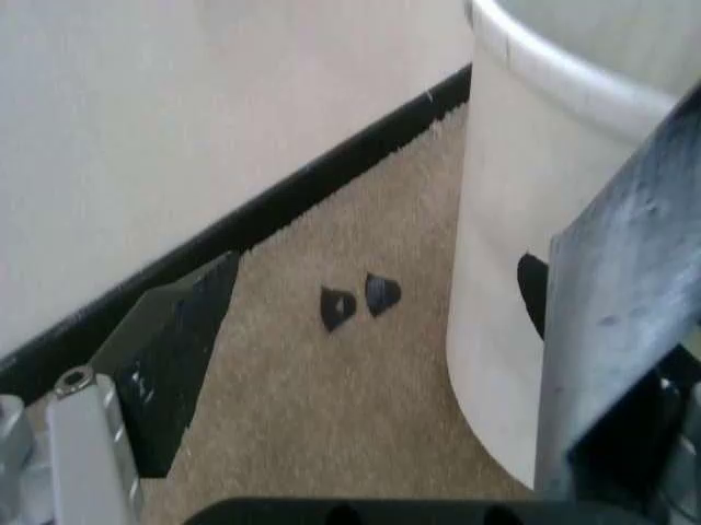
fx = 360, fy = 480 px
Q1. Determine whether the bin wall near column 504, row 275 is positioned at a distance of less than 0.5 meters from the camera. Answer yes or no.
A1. Yes

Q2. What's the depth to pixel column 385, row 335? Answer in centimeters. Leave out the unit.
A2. 39.3

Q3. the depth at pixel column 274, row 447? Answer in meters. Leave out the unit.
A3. 0.335

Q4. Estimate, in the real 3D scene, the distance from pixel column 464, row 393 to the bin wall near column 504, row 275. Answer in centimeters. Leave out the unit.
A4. 13.0

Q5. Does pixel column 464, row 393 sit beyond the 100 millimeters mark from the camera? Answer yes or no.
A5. Yes

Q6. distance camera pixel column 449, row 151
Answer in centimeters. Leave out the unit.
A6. 56.6

